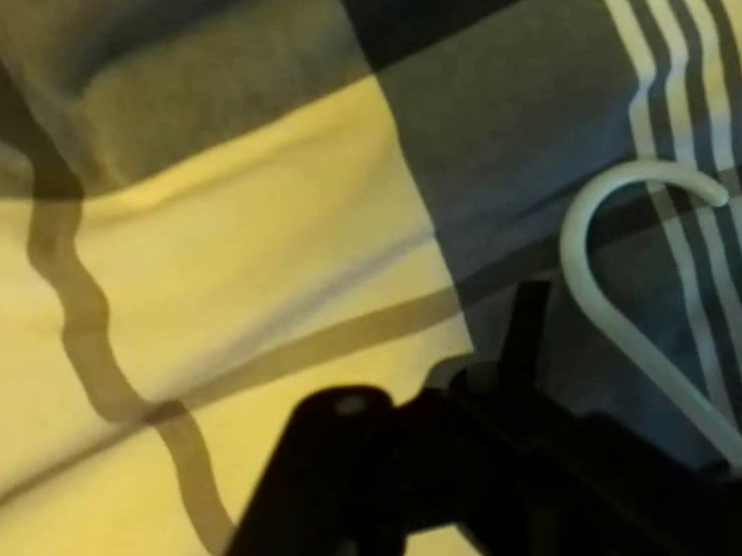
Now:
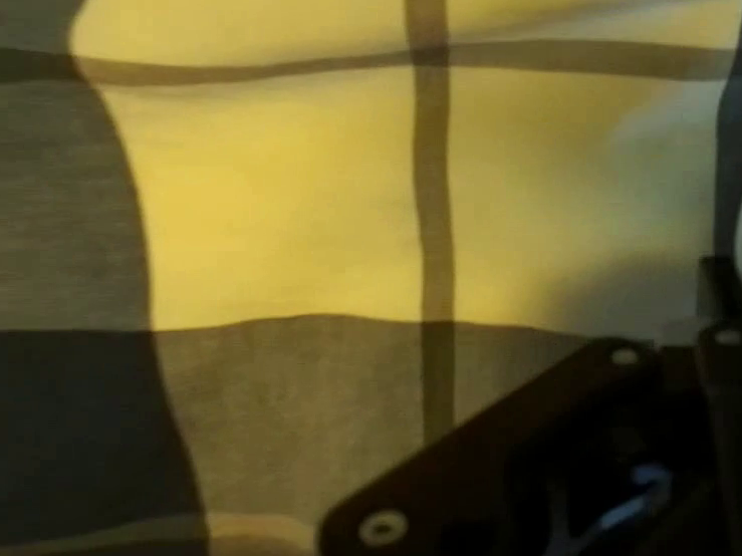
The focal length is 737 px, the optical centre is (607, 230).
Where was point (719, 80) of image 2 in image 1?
[455, 314]
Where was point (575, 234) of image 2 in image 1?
hidden
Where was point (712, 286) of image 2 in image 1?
on the gripper
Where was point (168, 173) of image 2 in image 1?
out of view
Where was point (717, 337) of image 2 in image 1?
on the gripper
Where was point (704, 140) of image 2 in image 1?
hidden
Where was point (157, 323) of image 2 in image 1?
out of view
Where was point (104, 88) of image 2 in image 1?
out of view
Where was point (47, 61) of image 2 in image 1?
out of view
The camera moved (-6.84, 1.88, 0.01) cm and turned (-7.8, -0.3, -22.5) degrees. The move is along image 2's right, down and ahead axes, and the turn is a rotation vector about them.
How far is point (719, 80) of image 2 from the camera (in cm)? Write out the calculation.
Match in image 1: (455, 314)
Lens distortion: small
With the camera's turn undone = (455, 314) rotated by (7.8, 0.3, 22.5) degrees = (458, 152)
Parallax in x = 458 - 719 = -261 px
Pixels from centre = 458 - 607 = -149 px
Depth = (focal length * move right - pixels from centre * move ahead) / parallax = (737 * (-6.84) - (-149) * 0.01) / (-261) = (-5041.08 - (-1.49)) / (-261) = -5039.59 / (-261) = 19.3 cm
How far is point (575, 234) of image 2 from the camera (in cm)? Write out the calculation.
Match in image 1: hidden, so can't triangulate
Depth by eye ~ 20.6 cm
